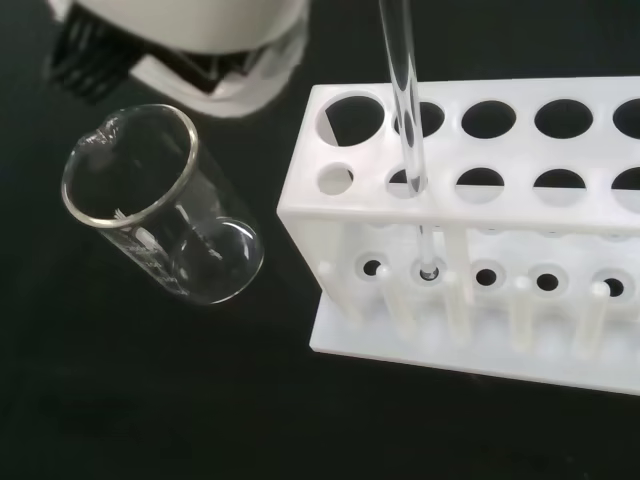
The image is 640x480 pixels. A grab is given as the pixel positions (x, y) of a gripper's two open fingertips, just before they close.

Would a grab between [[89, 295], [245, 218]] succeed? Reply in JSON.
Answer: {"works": false, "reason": "slips"}

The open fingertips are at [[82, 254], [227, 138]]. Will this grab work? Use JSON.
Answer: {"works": true}

